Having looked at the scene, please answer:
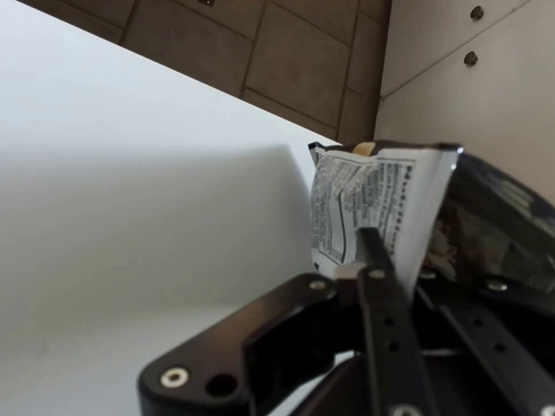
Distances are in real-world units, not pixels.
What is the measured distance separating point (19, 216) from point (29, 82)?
0.232 ft

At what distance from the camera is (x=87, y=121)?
235 millimetres

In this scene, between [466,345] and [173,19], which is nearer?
[466,345]

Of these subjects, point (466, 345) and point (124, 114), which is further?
point (124, 114)

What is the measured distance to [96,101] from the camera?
0.239 metres

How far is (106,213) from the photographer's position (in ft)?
0.755

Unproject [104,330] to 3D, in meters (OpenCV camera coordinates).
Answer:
(-0.087, 0.062, 0.219)

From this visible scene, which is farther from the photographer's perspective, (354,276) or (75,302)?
(75,302)

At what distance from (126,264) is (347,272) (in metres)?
0.138

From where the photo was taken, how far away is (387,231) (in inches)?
5.69

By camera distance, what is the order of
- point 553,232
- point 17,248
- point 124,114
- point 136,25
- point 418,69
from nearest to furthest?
point 553,232, point 17,248, point 124,114, point 136,25, point 418,69

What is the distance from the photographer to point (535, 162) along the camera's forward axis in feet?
2.312

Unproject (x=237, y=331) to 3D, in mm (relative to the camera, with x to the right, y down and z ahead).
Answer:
(-9, 29, 100)

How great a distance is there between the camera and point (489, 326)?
0.305 ft

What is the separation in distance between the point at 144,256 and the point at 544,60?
32.14 inches

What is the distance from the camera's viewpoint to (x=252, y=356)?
95 millimetres

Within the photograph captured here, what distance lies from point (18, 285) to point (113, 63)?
0.130 m

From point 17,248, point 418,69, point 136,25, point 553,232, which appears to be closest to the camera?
point 553,232

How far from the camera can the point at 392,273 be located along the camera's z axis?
4.96 inches

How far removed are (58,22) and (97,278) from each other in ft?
0.469

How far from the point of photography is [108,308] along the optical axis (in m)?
0.221

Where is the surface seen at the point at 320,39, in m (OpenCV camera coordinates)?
(0.131, -0.510, 1.280)

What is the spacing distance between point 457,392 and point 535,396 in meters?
0.015
